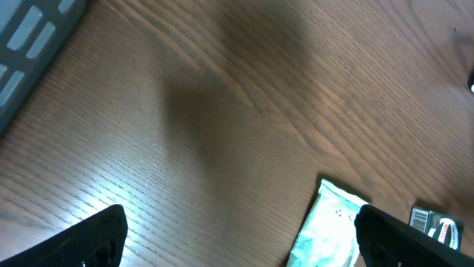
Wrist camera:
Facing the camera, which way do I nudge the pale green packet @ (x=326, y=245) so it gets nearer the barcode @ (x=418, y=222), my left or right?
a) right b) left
b
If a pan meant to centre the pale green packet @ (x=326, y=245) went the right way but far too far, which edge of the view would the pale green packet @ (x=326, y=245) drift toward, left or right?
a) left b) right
a
